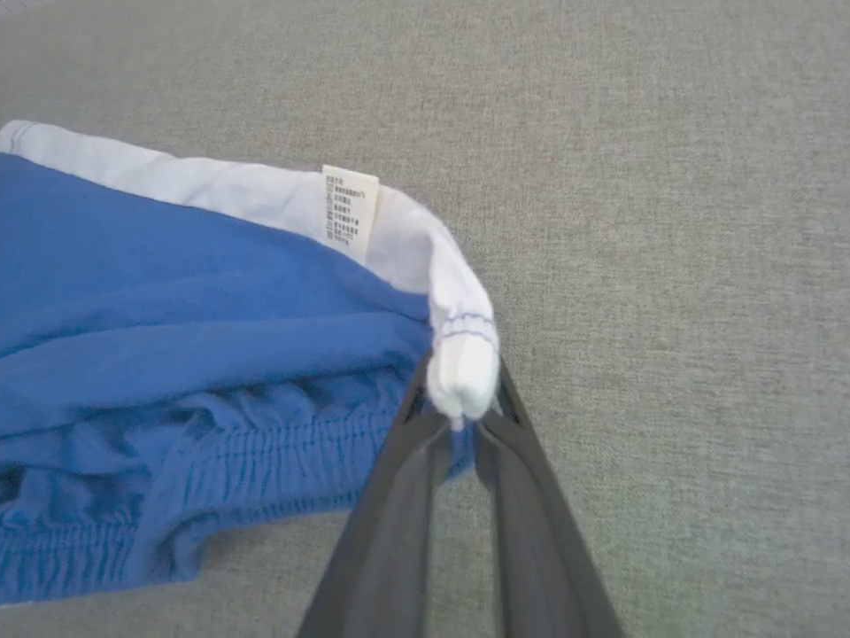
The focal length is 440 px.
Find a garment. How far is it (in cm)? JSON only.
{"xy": [147, 355], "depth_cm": 13.0}
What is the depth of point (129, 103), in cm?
21.7
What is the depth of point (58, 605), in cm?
14.2
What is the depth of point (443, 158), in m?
0.166
